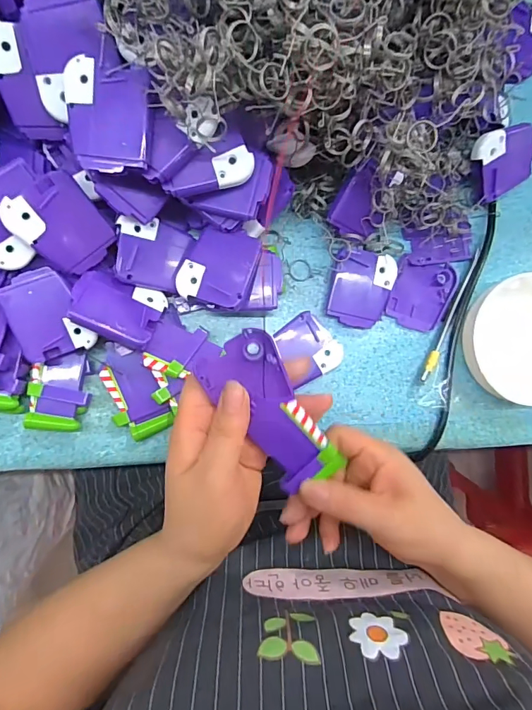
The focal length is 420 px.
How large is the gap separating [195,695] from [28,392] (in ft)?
0.736

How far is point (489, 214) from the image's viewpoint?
0.368m

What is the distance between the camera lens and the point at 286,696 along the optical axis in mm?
226

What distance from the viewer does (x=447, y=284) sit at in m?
0.361

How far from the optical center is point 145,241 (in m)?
0.311

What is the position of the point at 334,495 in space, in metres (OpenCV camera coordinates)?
(0.045, 0.092, 0.277)

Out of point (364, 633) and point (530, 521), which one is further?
point (530, 521)

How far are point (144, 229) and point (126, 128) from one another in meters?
0.073

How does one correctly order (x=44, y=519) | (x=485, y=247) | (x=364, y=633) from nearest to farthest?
(x=364, y=633) → (x=485, y=247) → (x=44, y=519)

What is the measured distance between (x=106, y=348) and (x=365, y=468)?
21.3 centimetres

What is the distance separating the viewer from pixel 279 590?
0.309 metres

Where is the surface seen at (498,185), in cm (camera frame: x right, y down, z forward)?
(19.2, -14.0, 34.8)

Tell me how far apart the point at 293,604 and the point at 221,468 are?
0.131 m

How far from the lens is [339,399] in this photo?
35.7 centimetres

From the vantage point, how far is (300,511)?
11.54 inches

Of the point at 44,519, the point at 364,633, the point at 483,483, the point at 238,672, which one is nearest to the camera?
the point at 238,672

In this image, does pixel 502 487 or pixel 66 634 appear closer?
pixel 66 634

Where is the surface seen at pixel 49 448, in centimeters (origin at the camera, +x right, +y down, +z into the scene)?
(-16.9, 7.3, 32.7)

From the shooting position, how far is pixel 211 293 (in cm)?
31.1

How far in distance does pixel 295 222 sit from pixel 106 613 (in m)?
0.314

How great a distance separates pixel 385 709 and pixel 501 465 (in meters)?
0.924

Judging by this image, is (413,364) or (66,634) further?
(413,364)

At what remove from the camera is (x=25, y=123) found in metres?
0.270
